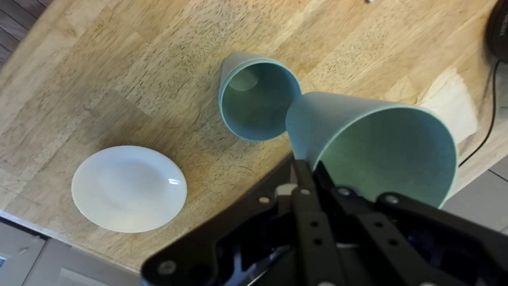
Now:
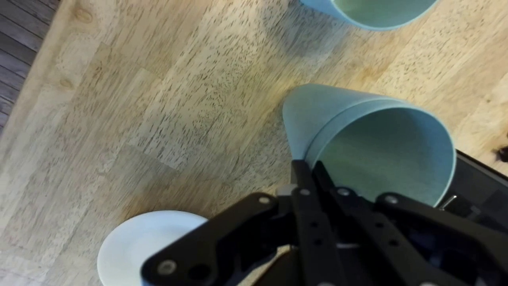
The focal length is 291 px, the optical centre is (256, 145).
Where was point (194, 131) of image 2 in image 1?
[168, 88]
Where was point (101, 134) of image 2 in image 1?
[93, 77]
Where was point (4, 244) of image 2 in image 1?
out of view
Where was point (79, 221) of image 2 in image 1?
[61, 145]
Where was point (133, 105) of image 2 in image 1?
[123, 59]
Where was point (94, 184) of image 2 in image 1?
[79, 117]
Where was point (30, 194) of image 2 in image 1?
[22, 116]
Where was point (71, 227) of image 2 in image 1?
[53, 149]
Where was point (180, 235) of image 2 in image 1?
[144, 169]
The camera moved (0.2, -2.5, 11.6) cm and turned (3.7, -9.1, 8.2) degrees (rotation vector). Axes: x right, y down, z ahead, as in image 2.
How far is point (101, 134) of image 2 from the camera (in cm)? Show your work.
Same point in image 1: (93, 77)
Lens distortion: small
Without the rotation = (93, 77) rotated by (-3.7, 9.1, -8.2) degrees = (144, 119)
Parallax in x = 144 − 101 = 43 px
Pixels from centre = 144 − 256 = -112 px
Depth = (focal length × move right − pixels from centre × move ahead) ÷ parallax = (291 × 0.2 − (-112) × 11.6) ÷ 43 = (58.2 − (-1299.2)) ÷ 43 = 1357.4 ÷ 43 = 31.6 cm
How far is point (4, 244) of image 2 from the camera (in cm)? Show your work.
Same point in image 1: out of view, so can't triangulate
Depth by eye ≈ 34.7 cm
